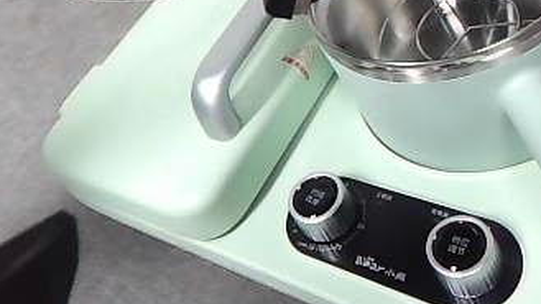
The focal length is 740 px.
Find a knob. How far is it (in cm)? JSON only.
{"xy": [323, 201], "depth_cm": 40.1}
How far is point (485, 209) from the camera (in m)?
0.38
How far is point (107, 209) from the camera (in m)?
0.48
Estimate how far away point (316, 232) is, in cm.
39.7
